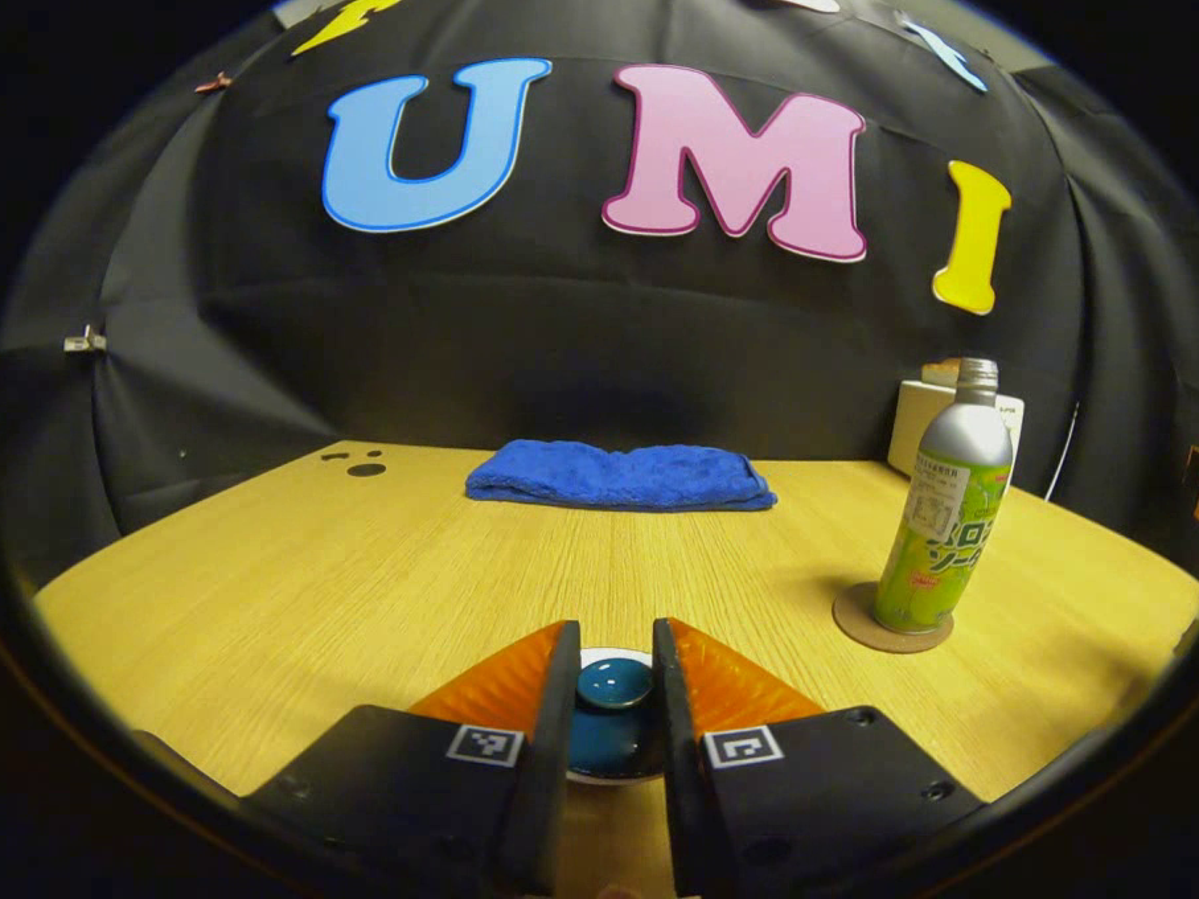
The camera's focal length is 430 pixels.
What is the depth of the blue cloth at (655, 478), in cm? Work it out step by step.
Actual size ≈ 33.7 cm
Endpoints: (474, 472), (764, 482)
Size in the image = √((764 - 474)² + (482 - 472)²) = 290 px
Depth = focal length · actual size / size in the image = 430 · 33.7 / 290 = 50.0 cm
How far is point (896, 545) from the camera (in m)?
0.226
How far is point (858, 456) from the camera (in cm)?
67.0
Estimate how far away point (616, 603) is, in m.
0.271
